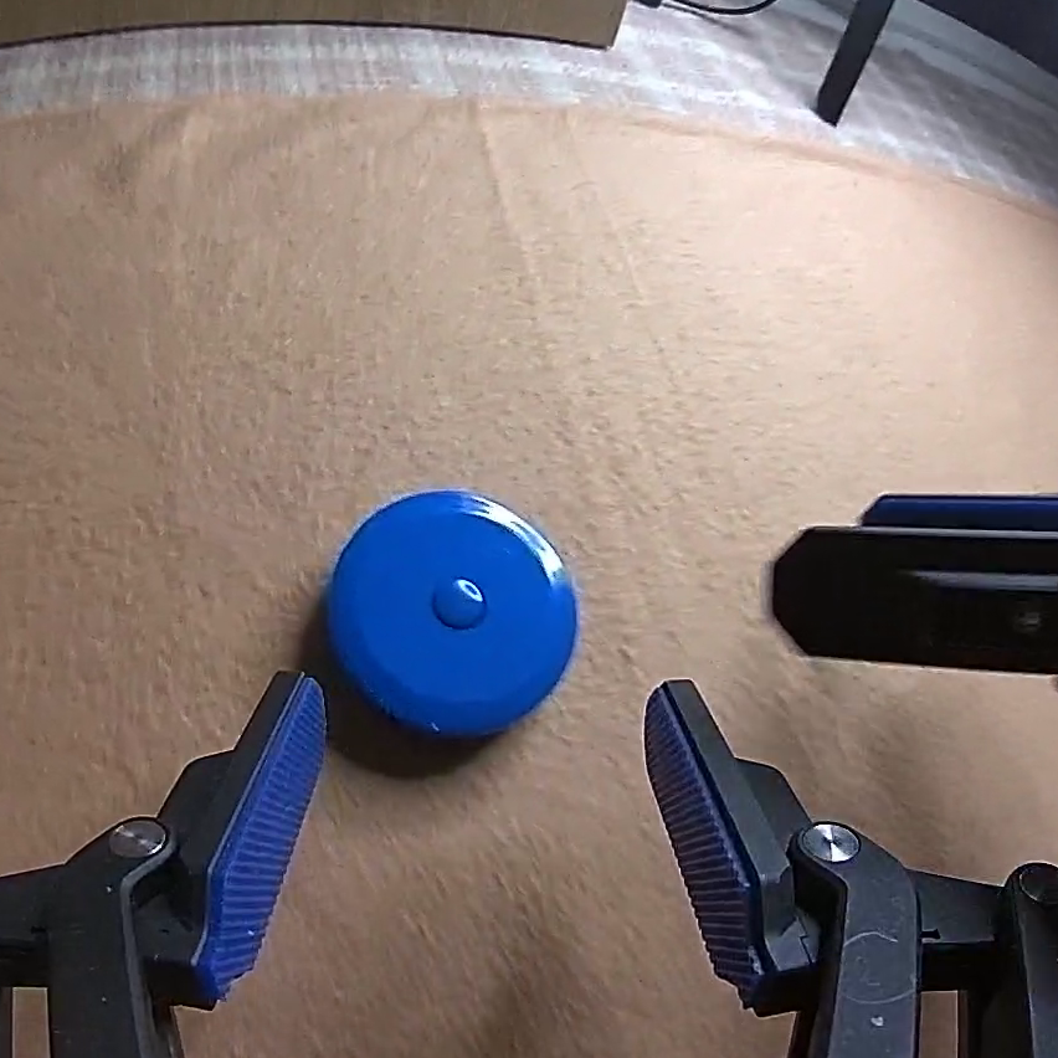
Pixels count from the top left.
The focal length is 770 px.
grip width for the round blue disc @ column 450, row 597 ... 0.05 metres
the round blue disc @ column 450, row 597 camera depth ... 0.14 metres
